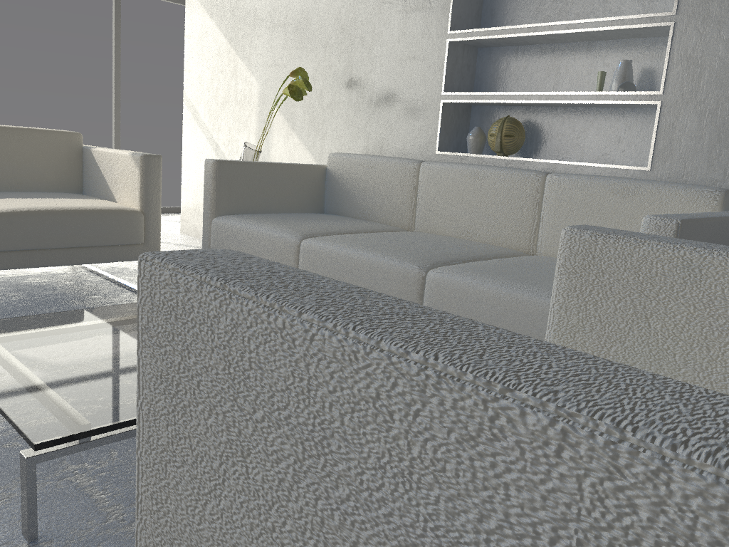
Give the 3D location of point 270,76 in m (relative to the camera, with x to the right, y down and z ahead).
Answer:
(-0.53, -1.11, 3.57)

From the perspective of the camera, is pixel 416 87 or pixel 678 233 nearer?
pixel 678 233

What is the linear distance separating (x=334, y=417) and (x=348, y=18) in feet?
10.1

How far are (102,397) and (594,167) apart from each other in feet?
6.03

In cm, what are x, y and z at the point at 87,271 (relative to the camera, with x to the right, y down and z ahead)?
(-133, -1, 305)

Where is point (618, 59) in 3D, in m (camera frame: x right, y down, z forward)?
(0.97, -0.82, 2.41)

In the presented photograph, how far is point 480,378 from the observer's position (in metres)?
0.27

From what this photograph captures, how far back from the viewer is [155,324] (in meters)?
0.47

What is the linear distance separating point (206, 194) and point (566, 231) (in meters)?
1.93

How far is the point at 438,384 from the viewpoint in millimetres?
284

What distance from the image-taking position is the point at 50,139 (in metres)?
2.85

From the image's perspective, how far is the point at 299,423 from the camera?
357 mm

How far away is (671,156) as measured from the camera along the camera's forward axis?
6.91 feet

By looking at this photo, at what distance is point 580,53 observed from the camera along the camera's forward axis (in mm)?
2513

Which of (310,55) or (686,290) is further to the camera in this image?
(310,55)

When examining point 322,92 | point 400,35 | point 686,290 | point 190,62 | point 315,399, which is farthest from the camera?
point 190,62

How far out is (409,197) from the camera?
2.61 meters

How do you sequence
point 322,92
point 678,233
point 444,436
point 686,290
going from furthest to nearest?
point 322,92
point 678,233
point 686,290
point 444,436

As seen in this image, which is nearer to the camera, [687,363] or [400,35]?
[687,363]

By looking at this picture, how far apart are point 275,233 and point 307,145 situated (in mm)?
1235

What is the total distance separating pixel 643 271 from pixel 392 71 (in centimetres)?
228

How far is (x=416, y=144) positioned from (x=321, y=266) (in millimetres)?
1016

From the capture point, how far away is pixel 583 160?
2.54m
